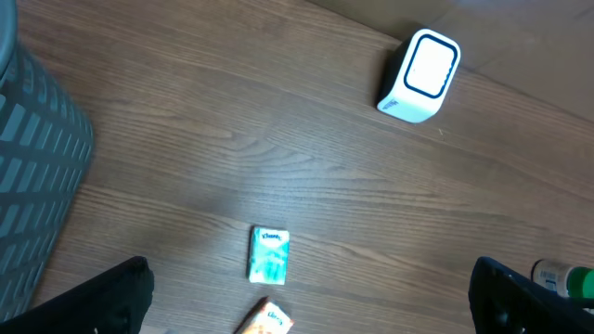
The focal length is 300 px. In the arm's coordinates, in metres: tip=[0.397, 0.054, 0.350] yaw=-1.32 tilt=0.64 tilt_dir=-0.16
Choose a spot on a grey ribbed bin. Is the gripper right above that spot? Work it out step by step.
Grey ribbed bin: pixel (46, 129)
Spot straight below the gripper: (227, 219)
Offset right in the picture ≈ -0.160 m
Offset up in the picture ≈ 0.081 m
Picture right, in the arm's axes = (cos(yaw), sin(yaw)) = (cos(-1.32), sin(-1.32)) = (0.248, -0.969)
Picture up, in the arm's axes = (-sin(yaw), cos(yaw)) = (0.969, 0.248)
Move = offset right · picture right + offset up · picture up = -0.160 · (0.248, -0.969) + 0.081 · (0.969, 0.248) = (0.039, 0.175) m
New position = tip + move = (0.397, 0.054) + (0.039, 0.175) = (0.436, 0.229) m
Length of the move = √(0.039² + 0.175²) = 0.179 m
Lined up (within 0.02 m)? 0.179 ≥ 0.02, so no
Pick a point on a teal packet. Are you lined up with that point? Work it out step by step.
Teal packet: pixel (269, 250)
Spot straight below the gripper: (227, 219)
Offset right in the picture ≈ 0.057 m
Offset up in the picture ≈ -0.041 m
Picture right, in the arm's axes = (cos(yaw), sin(yaw)) = (cos(-1.32), sin(-1.32)) = (0.248, -0.969)
Picture up, in the arm's axes = (-sin(yaw), cos(yaw)) = (0.969, 0.248)
Move = offset right · picture right + offset up · picture up = 0.057 · (0.248, -0.969) + (-0.041) · (0.969, 0.248) = (-0.026, -0.065) m
New position = tip + move = (0.397, 0.054) + (-0.026, -0.065) = (0.371, -0.011) m
Length of the move = √((-0.026)² + (-0.065)²) = 0.070 m
Lined up (within 0.02 m)? 0.070 ≥ 0.02, so no
